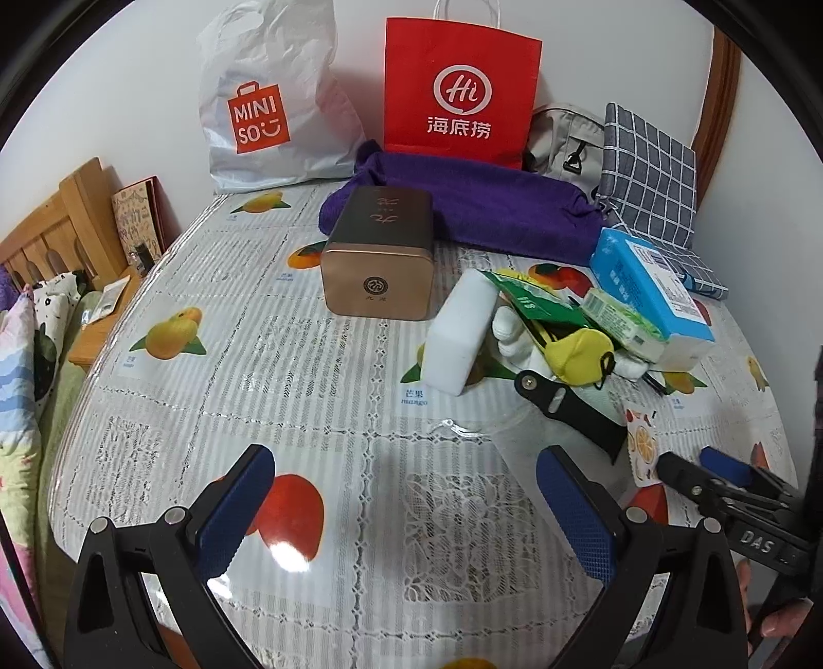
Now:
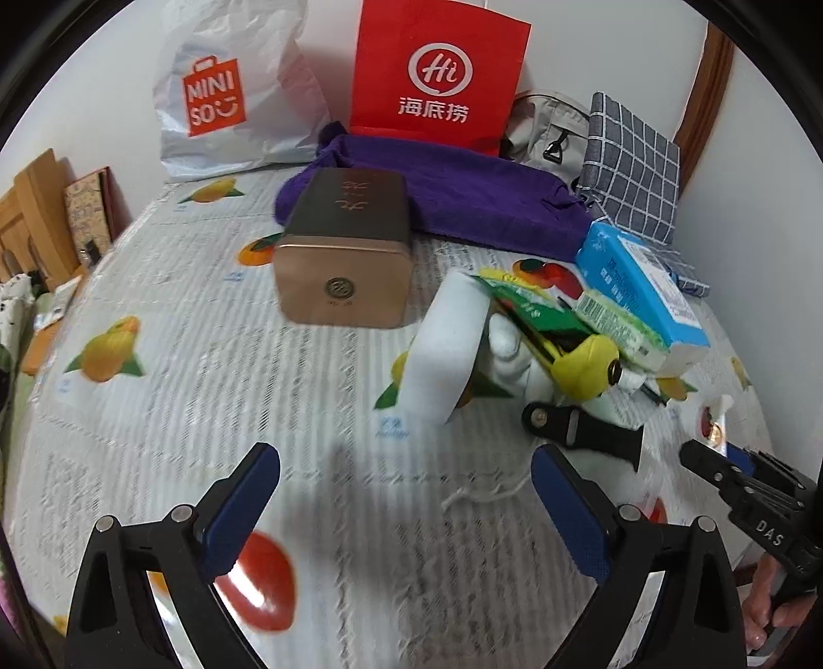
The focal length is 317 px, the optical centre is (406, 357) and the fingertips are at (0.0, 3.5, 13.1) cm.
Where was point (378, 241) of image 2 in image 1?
[407, 248]
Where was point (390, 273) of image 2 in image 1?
[416, 274]
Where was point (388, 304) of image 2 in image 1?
[415, 300]
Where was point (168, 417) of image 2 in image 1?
[227, 386]
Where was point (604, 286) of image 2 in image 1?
[612, 287]
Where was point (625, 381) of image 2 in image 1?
[626, 370]
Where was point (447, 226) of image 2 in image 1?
[469, 235]
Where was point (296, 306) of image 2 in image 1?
[338, 300]
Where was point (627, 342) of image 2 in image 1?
[623, 332]
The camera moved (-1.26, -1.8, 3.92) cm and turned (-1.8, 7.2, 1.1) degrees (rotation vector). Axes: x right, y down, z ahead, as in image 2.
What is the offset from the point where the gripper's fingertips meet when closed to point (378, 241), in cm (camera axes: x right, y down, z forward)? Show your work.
In image 1: (407, 248)
Lens distortion: too large to triangulate
Estimated depth: about 16.4 cm
Right of the camera: about -1.5 cm
Down from the camera: about -6.3 cm
Offset = (right, down, depth) - fingertips = (-1.5, -6.3, 16.4) - (0.0, 3.5, 13.1) = (-1.5, -9.8, 3.3) cm
Would the fingertips close on that exact spot? no
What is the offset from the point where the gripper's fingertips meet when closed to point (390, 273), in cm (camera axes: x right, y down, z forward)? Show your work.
In image 1: (416, 274)
Lens distortion: too large to triangulate
Estimated depth: about 17.3 cm
Right of the camera = (x - centre x) * depth / focal length = (390 - 406) * 17.3 / 317 = -0.9 cm
Down from the camera = (y - centre y) * depth / focal length = (273 - 357) * 17.3 / 317 = -4.6 cm
Offset = (right, down, depth) - fingertips = (-0.9, -4.6, 17.3) - (0.0, 3.5, 13.1) = (-0.9, -8.1, 4.2) cm
Would the fingertips close on that exact spot? no
